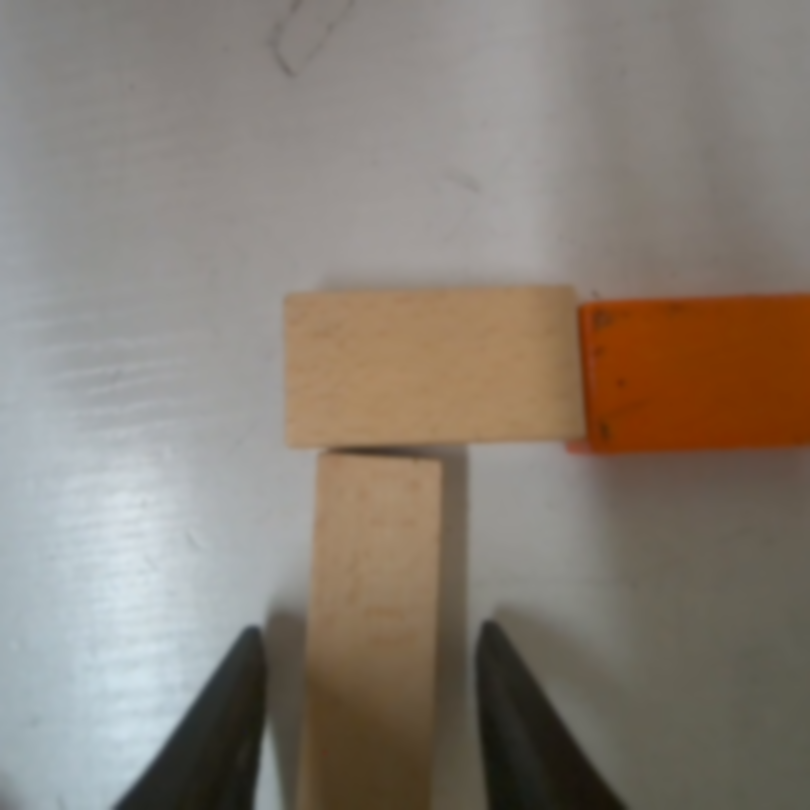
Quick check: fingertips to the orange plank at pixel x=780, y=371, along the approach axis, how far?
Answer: About 2.1 centimeters.
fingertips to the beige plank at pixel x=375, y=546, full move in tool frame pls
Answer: Right by 0.3 centimeters; up by 2.4 centimeters; forward by 0.6 centimeters.
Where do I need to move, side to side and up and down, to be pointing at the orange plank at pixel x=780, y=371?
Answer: Right by 8.4 centimeters; up by 5.2 centimeters.
